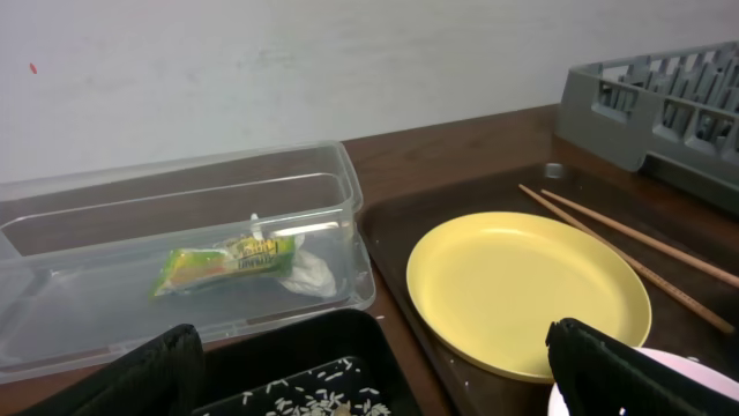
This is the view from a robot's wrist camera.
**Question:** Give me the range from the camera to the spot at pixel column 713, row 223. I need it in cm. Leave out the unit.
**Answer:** 38.5

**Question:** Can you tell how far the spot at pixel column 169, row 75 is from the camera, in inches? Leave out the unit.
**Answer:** 19.8

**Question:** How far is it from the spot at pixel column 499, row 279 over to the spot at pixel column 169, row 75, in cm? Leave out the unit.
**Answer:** 48.7

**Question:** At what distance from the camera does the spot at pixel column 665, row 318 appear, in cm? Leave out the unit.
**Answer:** 28.7

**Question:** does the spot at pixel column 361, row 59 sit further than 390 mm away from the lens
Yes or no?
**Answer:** Yes.

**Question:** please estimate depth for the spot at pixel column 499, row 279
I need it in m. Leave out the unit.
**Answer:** 0.331

